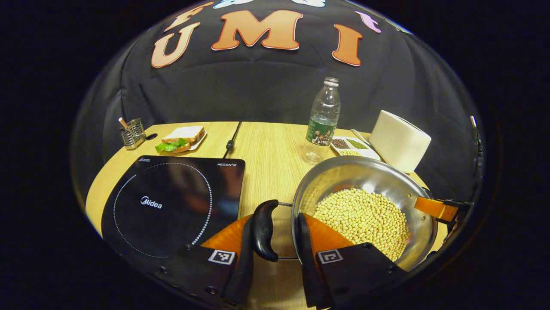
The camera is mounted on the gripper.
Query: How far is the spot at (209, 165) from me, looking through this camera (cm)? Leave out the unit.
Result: 20.8
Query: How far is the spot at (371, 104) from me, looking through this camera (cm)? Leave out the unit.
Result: 54.0
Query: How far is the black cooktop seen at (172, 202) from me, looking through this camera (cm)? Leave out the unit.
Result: 13.5
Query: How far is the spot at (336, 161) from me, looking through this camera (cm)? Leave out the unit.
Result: 18.6
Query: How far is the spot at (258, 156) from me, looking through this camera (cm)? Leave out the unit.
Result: 32.0
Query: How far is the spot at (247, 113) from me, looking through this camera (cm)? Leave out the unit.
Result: 56.9
